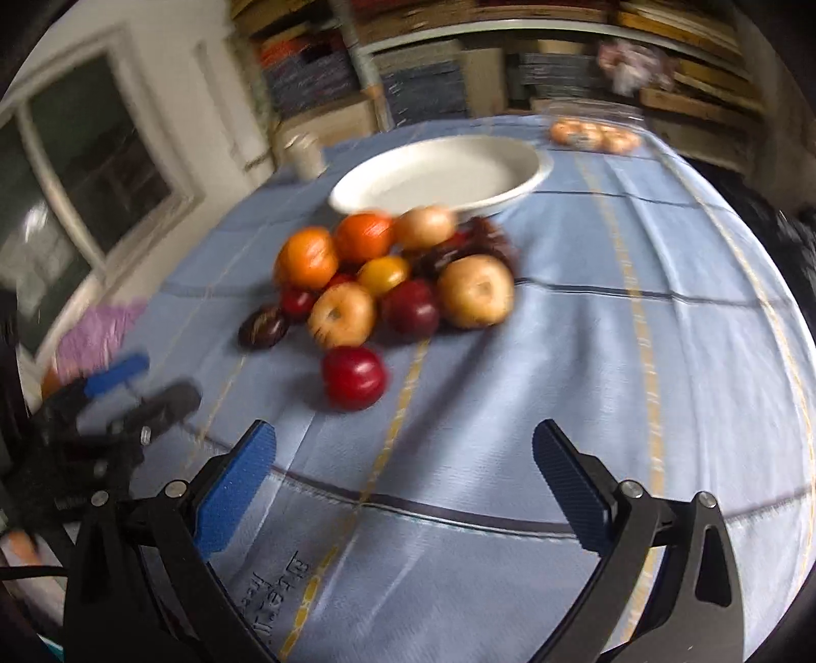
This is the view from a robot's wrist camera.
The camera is 6.6 inches above the tabletop.
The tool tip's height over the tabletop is 2.0 inches.
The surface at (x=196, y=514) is 4.5 inches above the tabletop.
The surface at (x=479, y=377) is 0.0 inches above the tabletop.
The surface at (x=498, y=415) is 0.0 inches above the tabletop.
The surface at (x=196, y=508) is 4.5 inches above the tabletop.
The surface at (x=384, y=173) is 0.9 inches above the tabletop.
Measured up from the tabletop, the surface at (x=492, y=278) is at 1.2 inches.
